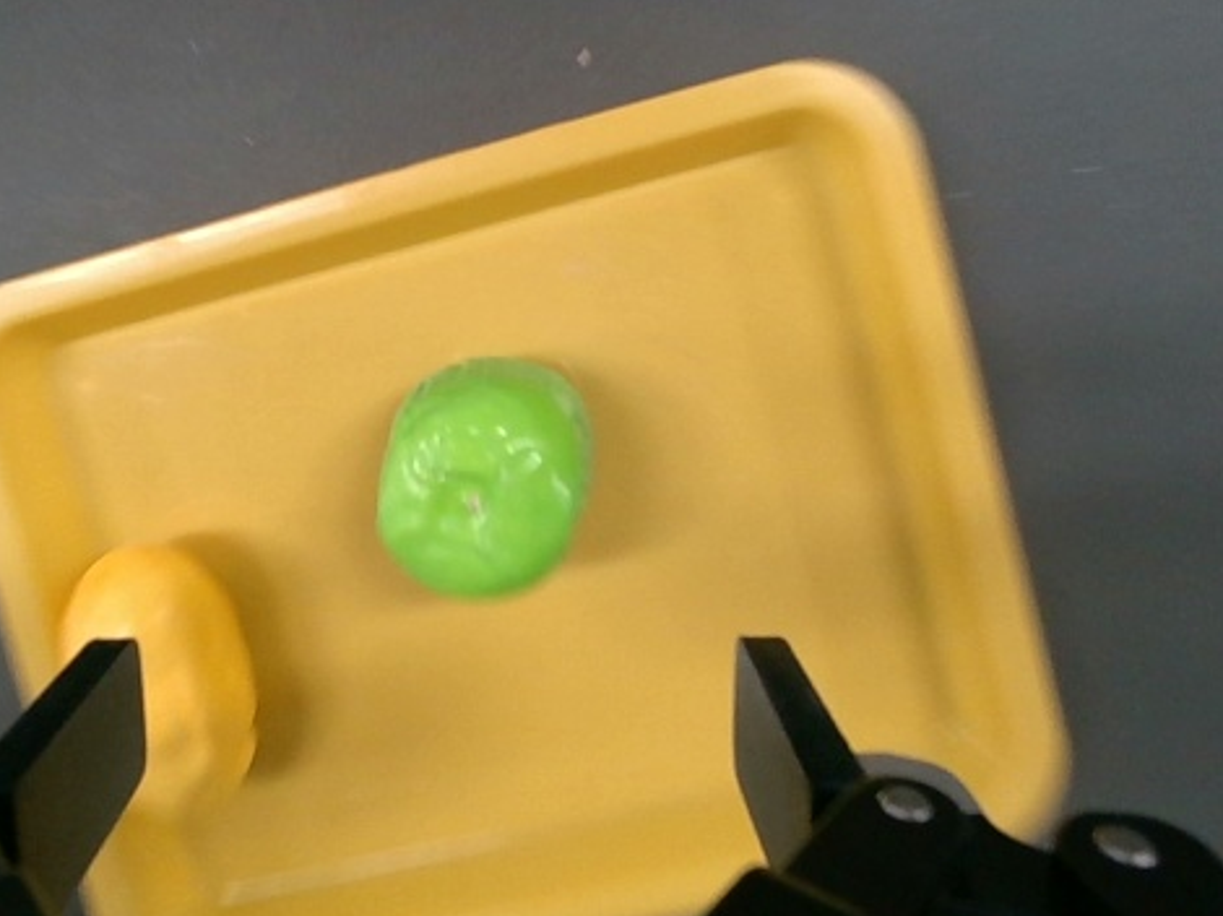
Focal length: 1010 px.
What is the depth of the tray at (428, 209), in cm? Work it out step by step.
Physical span ≈ 32.9 cm
Opposite edges: (18, 678), (988, 428)
Apparent span = √((988 - 18)² + (678 - 428)²) = 1002 px
Depth = focal length × physical span / apparent span = 1010 × 32.9 / 1002 = 33.2 cm
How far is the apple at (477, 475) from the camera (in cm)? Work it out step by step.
Physical span ≈ 5.9 cm
Opposite edges: (386, 457), (587, 498)
Apparent span = √((587 - 386)² + (498 - 457)²) = 205 px
Depth = focal length × physical span / apparent span = 1010 × 5.9 / 205 = 29.1 cm
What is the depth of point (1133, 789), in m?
0.342
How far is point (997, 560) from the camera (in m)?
0.315
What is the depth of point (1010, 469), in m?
0.338
